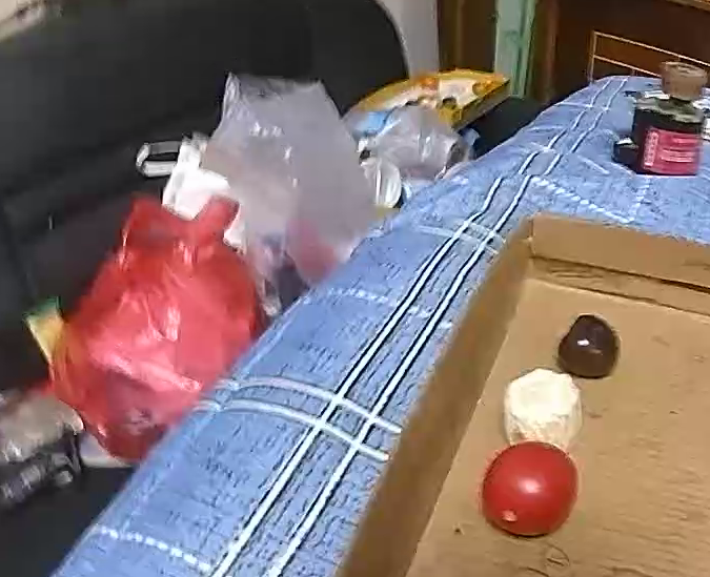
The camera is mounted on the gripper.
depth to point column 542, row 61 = 130.2 cm.
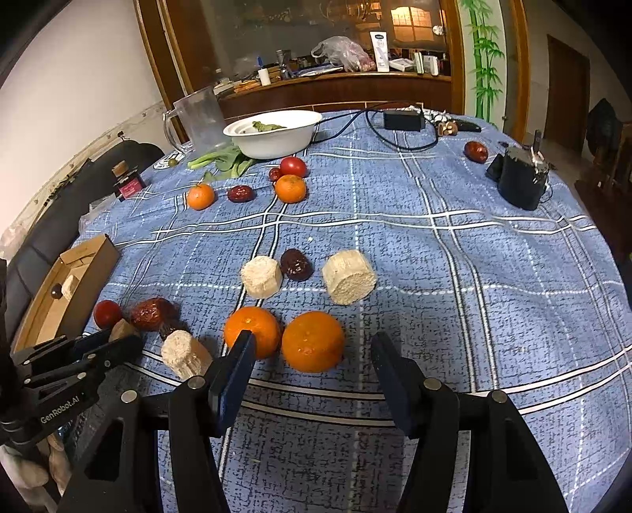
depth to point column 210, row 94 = 32.3 cm.
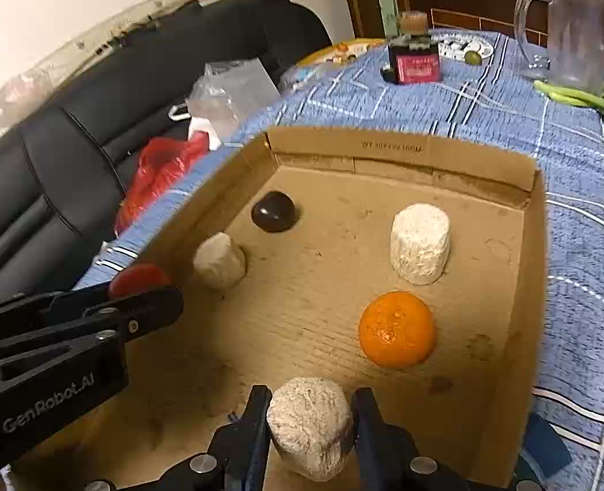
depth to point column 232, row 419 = 14.9 cm.
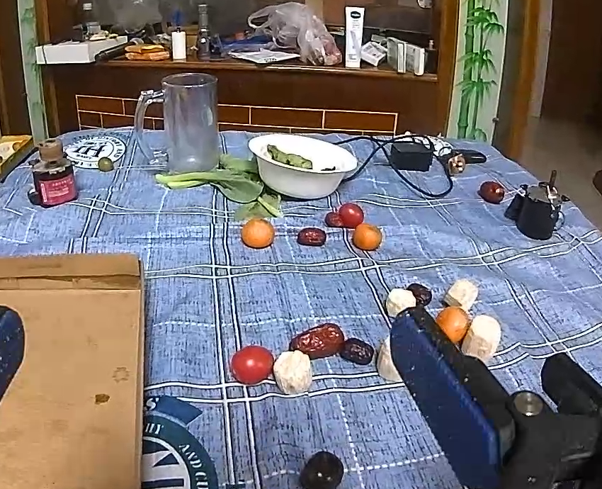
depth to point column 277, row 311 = 39.3 cm.
